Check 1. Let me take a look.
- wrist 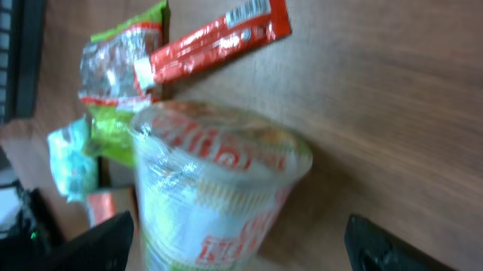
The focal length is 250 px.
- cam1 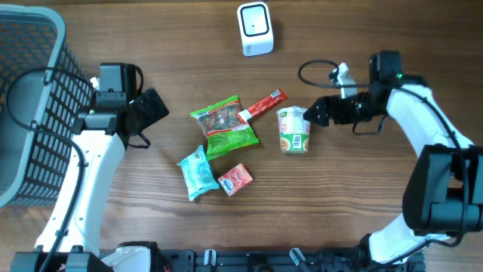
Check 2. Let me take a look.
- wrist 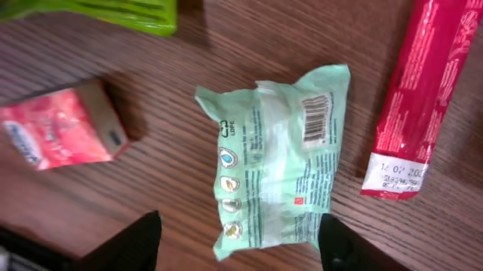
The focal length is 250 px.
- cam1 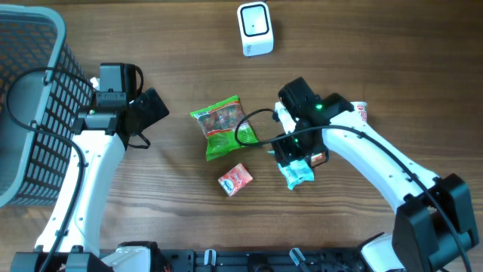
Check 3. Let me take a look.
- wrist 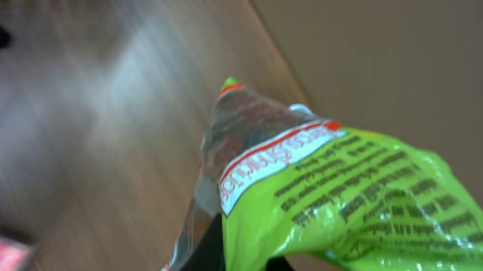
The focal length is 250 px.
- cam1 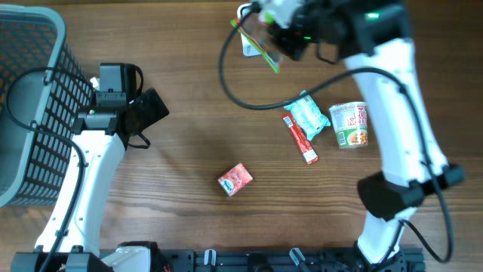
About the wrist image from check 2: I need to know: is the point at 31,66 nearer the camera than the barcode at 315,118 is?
No

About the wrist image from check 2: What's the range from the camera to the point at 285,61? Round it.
6 inches

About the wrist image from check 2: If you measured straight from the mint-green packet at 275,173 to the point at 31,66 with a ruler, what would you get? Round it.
8 inches

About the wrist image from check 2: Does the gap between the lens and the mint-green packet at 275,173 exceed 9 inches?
No

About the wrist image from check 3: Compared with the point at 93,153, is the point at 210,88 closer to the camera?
No

